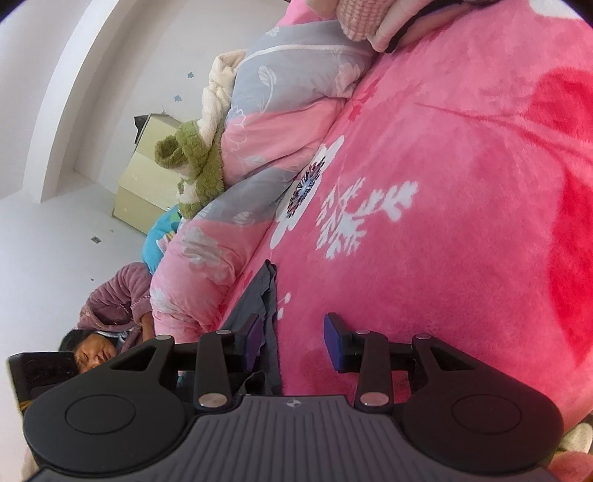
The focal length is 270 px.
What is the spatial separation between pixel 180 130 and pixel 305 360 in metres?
0.56

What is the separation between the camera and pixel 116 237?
2.06m

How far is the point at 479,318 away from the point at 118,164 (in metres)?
3.11

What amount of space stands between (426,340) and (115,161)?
3102mm

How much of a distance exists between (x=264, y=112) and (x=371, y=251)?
44.7 cm

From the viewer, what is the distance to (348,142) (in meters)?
0.37

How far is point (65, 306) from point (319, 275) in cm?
179.4

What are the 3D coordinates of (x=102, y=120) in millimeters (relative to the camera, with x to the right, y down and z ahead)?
(-1975, -1379, 2122)

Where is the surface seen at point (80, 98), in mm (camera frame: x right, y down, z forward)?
(-1978, -1442, 1696)

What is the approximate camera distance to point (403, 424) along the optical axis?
1.82 inches

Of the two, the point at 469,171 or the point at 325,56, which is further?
the point at 325,56

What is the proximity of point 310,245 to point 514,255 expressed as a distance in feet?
0.70

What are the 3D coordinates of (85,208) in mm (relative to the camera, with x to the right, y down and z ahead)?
(-1953, -430, 2041)

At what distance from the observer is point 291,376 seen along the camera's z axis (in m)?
0.17

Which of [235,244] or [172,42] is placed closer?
[235,244]

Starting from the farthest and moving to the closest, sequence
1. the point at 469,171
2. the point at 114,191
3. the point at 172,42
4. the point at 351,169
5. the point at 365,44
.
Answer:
the point at 114,191 > the point at 172,42 > the point at 365,44 > the point at 351,169 > the point at 469,171

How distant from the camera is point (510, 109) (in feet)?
0.29

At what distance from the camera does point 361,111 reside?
39.7 cm

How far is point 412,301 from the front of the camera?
0.11 m

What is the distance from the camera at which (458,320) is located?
3.44 inches

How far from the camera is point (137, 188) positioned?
82.45 inches

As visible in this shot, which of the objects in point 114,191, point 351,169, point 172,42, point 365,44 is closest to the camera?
point 351,169

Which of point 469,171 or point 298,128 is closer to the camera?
point 469,171
